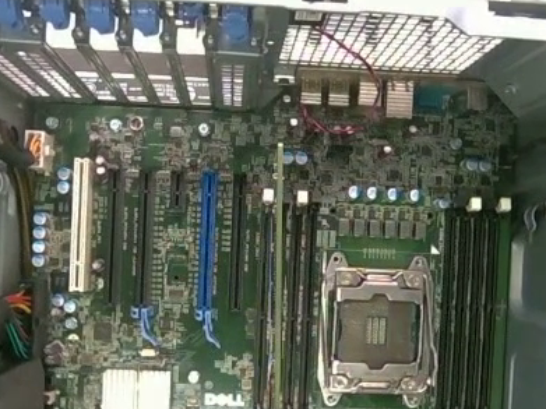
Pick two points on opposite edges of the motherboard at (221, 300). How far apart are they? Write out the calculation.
True size ≈ 30.5 cm
Edges: (52, 305), (505, 292)
Apparent size = √((505 − 52)² + (305 − 292)²) = 453 px
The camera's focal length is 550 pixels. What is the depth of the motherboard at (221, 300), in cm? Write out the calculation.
Distance from the camera = focal length × true size / apparent size = 550 × 30.5 / 453 = 37.0 cm
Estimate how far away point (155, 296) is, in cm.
36.6
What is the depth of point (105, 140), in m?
0.364
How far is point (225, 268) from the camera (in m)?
0.367
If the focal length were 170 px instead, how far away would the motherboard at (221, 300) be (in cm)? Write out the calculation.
Distance from the camera = focal length × true size / apparent size = 170 × 30.5 / 453 = 11.4 cm
